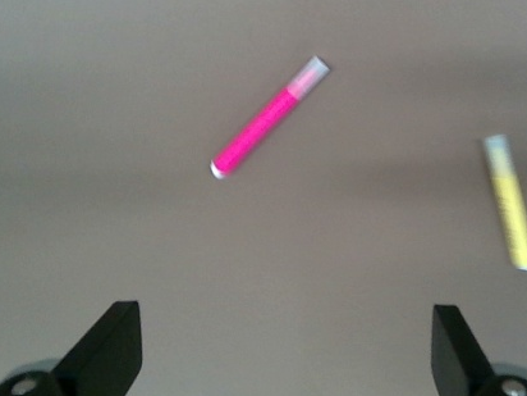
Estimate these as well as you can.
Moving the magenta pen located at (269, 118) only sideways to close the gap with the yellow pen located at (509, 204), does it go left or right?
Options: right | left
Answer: right
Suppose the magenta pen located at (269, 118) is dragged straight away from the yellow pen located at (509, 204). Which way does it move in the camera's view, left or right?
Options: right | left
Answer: left
